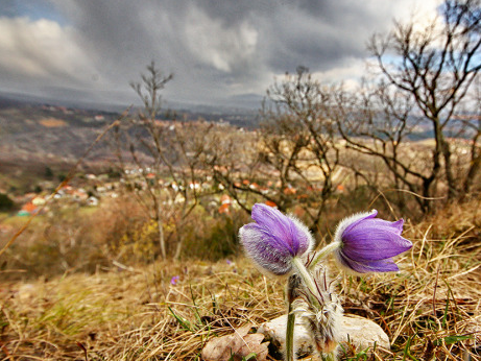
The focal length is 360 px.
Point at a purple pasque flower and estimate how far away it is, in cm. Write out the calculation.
Location: (369, 243)
Edges: (334, 240), (411, 245)
Size in the image = sqrt((411 - 334)^2 + (245 - 240)^2) = 77 px
Physical size ≈ 4.5 cm
Depth = focal length * physical size / size in the image = 360 * 4.5 / 77 = 21.0 cm
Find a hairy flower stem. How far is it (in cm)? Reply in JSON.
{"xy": [292, 321], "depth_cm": 19.2}
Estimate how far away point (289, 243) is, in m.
0.200
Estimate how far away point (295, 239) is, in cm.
20.0
